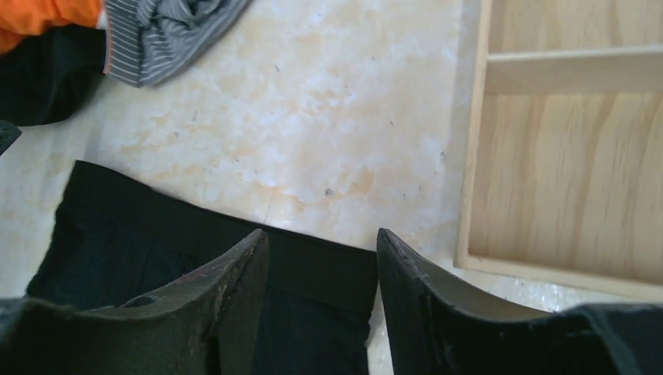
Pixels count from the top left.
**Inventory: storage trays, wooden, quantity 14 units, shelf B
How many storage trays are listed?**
14 units

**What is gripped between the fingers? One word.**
Nothing

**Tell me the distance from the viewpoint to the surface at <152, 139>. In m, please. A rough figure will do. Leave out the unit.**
0.33

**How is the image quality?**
The image is fairly well lit but slightly soft.

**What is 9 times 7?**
It's 63

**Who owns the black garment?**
Can't tell from the photo

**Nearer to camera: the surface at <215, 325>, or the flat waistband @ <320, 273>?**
surface at <215, 325>

